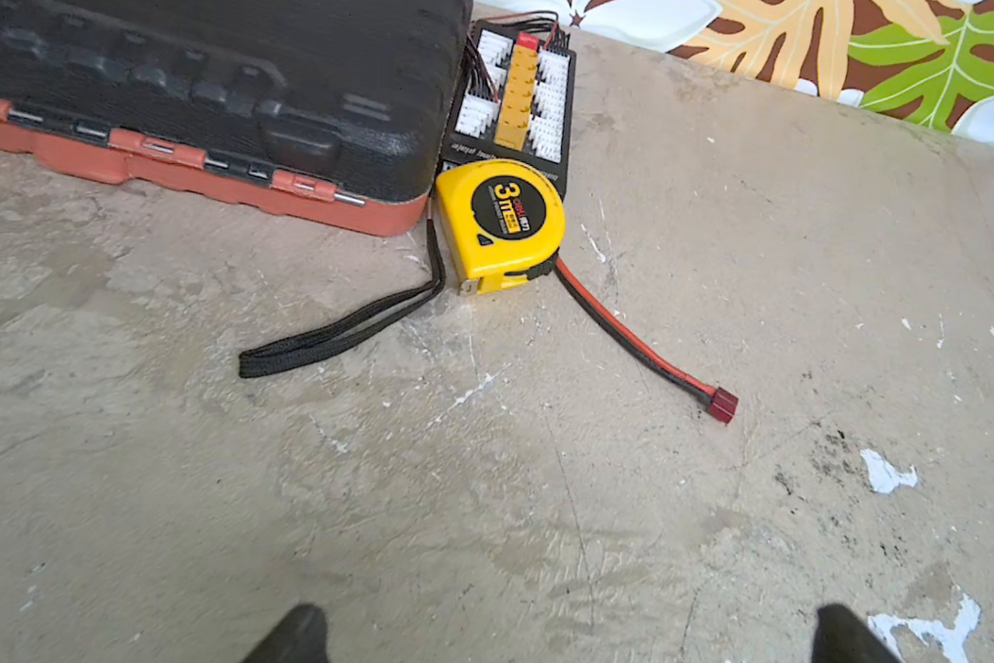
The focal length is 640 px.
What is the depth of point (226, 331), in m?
0.242
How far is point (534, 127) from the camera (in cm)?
35.9
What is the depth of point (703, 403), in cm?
29.2
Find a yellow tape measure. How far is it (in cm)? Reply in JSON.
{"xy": [502, 214], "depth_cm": 28.8}
